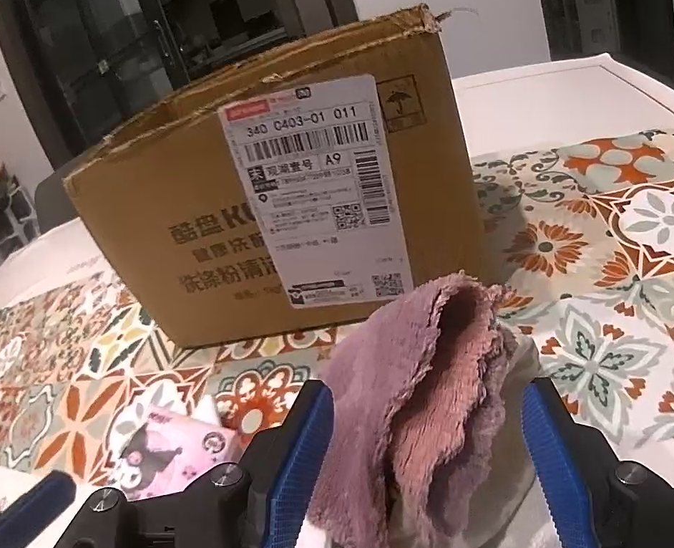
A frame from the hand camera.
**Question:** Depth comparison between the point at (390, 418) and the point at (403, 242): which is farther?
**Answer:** The point at (403, 242).

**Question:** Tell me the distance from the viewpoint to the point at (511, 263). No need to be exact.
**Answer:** 255mm.

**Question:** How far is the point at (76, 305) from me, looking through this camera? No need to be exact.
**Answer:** 478mm.

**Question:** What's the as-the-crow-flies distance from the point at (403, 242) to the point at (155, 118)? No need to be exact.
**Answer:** 243mm.

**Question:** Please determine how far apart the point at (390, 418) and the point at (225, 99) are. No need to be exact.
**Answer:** 152mm.

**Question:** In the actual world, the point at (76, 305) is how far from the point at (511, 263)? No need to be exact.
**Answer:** 488mm.

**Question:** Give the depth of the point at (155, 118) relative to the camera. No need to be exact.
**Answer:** 329mm.

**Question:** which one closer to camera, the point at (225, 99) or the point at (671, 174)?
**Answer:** The point at (225, 99).

